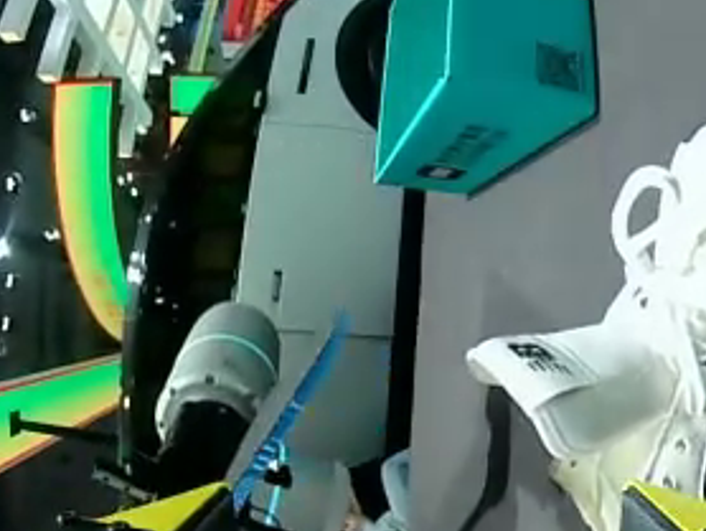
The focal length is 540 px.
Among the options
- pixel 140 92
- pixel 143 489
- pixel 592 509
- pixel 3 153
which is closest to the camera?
pixel 592 509

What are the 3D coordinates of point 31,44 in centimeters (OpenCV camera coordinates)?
(-405.3, -274.2, 541.4)

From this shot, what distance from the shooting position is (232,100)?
2.744 m

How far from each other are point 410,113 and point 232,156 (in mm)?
2109

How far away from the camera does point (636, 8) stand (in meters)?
0.357

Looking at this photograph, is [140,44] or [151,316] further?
[140,44]

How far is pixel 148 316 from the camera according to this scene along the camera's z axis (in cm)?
260.9

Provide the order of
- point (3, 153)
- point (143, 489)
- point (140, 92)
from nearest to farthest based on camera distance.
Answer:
point (143, 489) → point (3, 153) → point (140, 92)

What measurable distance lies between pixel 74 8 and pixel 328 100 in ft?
16.642

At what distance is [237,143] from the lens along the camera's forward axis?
8.968 feet

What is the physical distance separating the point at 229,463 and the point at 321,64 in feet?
9.006

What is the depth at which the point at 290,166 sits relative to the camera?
2.728 meters

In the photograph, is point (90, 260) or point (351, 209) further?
point (90, 260)

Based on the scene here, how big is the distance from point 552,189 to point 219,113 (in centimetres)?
251.8

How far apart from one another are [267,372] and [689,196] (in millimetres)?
363

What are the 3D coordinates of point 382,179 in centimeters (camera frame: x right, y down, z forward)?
(3.8, -11.7, 72.0)

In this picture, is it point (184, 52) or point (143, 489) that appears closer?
point (143, 489)

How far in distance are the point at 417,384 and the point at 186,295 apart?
1929mm

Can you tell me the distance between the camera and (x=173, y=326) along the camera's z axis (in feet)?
8.628

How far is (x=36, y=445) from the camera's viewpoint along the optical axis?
5.191 m

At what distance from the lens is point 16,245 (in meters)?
5.522

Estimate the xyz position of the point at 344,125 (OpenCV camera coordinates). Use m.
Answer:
(-0.058, -0.736, 2.783)

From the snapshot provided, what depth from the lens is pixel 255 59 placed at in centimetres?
277.2
